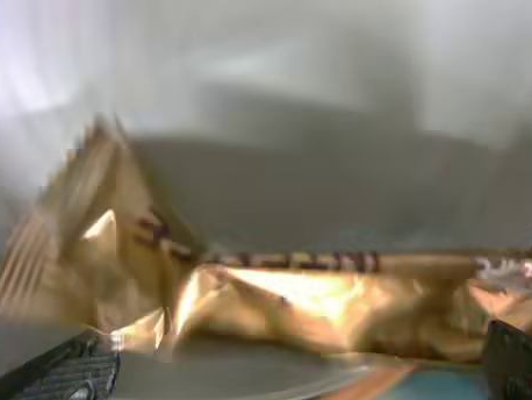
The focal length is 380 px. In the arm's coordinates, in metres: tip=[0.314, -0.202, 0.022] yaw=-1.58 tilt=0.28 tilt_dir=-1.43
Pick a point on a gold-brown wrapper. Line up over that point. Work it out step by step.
Gold-brown wrapper: at (314, 297)
Spot straight below the gripper: (294, 330)
Error right in the image ≈ 0.006 m
Error up in the image ≈ 0.009 m
Image right, in the arm's axes = (cos(yaw), sin(yaw)) = (cos(-1.58), sin(-1.58)) = (-0.009, -1.000)
Image up, in the arm's axes = (-sin(yaw), cos(yaw)) = (1.000, -0.009)
Move = error right * image right + error up * image up = 0.006 * (-0.009, -1.000) + 0.009 * (1.000, -0.009) = (0.009, -0.006) m
Goal = tip + move = (0.314, -0.202) + (0.009, -0.006) = (0.323, -0.208) m
Length of the move = sqrt(0.009^2 + (-0.006)^2) = 0.011 m
Already lined up (within 0.02 m)? 0.011 < 0.02, so yes
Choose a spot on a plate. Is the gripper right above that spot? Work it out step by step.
Plate: at (337, 105)
Spot straight below the gripper: (294, 330)
Error right in the image ≈ 0.018 m
Error up in the image ≈ 0.054 m
Image right, in the arm's axes = (cos(yaw), sin(yaw)) = (cos(-1.58), sin(-1.58)) = (-0.009, -1.000)
Image up, in the arm's axes = (-sin(yaw), cos(yaw)) = (1.000, -0.009)
Move = error right * image right + error up * image up = 0.018 * (-0.009, -1.000) + 0.054 * (1.000, -0.009) = (0.054, -0.018) m
Goal = tip + move = (0.314, -0.202) + (0.054, -0.018) = (0.368, -0.220) m
Length of the move = sqrt(0.054^2 + (-0.018)^2) = 0.057 m
Lined up (within 0.02 m)? 0.057 >= 0.02, so no
